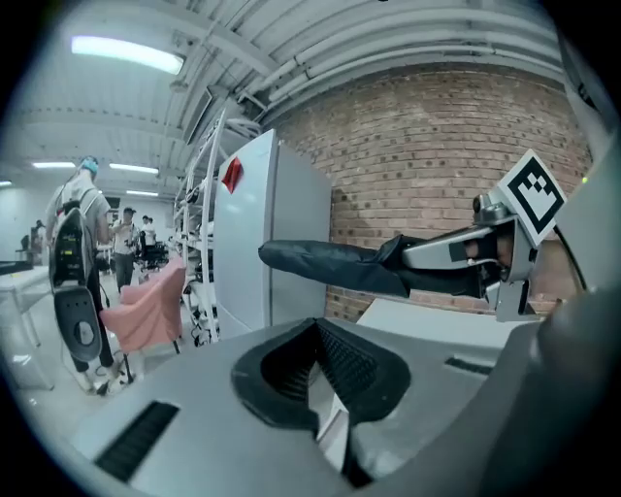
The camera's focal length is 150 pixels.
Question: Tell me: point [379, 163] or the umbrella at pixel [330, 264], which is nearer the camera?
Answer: umbrella at pixel [330, 264]

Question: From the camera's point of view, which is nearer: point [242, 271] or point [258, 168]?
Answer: point [258, 168]

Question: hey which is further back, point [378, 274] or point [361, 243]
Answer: point [361, 243]

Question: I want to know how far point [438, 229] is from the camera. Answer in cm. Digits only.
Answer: 65.0

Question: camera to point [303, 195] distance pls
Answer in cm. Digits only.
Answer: 70.4

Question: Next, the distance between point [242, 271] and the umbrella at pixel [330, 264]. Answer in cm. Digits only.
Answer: 52.2

